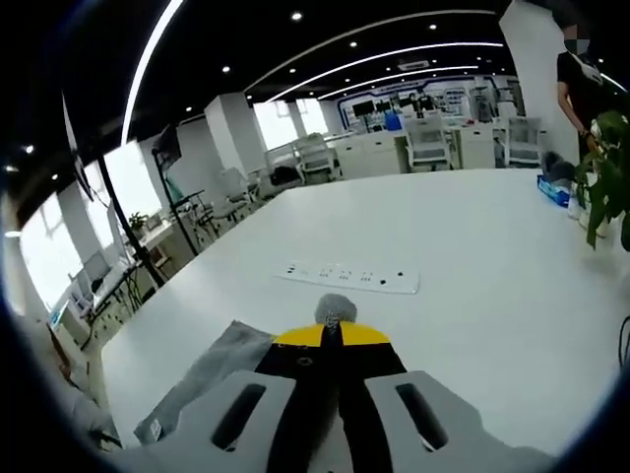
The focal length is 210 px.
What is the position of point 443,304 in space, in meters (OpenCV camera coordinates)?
(0.167, 0.104, 0.251)

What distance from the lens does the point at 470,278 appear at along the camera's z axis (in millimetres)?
268

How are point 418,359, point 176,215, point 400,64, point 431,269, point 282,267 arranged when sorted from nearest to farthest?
point 418,359 → point 431,269 → point 282,267 → point 176,215 → point 400,64

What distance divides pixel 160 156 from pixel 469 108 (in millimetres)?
3934

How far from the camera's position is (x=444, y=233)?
39.0 centimetres

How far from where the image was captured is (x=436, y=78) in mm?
4588

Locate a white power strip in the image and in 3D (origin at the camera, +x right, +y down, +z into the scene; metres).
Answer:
(349, 278), at (0.043, 0.085, 0.368)

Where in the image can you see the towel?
(202,379)

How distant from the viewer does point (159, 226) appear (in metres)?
2.106

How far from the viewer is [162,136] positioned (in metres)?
1.322

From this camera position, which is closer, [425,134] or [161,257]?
[425,134]

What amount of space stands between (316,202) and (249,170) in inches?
156.82

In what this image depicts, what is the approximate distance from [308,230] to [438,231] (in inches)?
13.72

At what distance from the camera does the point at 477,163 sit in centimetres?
183.4

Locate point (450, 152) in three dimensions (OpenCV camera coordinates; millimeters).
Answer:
(1430, -902, 1979)

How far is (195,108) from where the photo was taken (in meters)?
3.603

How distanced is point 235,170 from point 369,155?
216.7cm

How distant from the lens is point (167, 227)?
1738 millimetres

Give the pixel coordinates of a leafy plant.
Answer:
(602,177)

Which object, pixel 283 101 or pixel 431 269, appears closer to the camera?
pixel 431 269
